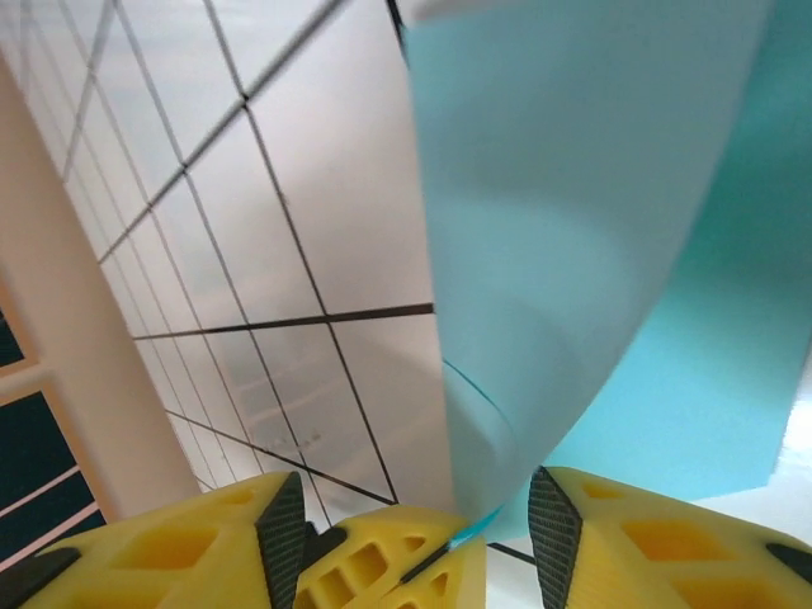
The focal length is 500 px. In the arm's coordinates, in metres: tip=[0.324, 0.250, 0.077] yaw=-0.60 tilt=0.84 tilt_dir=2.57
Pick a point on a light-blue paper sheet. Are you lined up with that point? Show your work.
Light-blue paper sheet: pixel (576, 119)
Going straight down, the gripper lands at: (598, 360)
Offset right in the image ≈ -0.014 m
Offset up in the image ≈ 0.059 m
Image right, in the arm's axes = (cos(yaw), sin(yaw)) = (cos(-0.60), sin(-0.60)) = (0.825, -0.565)
Image up, in the arm's axes = (-sin(yaw), cos(yaw)) = (0.565, 0.825)
Move = offset right · image right + offset up · image up = -0.014 · (0.825, -0.565) + 0.059 · (0.565, 0.825) = (0.022, 0.057) m
Target = tip + move = (0.324, 0.250) + (0.022, 0.057) = (0.346, 0.307) m
Length of the move = √(0.022² + 0.057²) = 0.061 m
Lined up (within 0.02 m)? 0.061 ≥ 0.02, so no
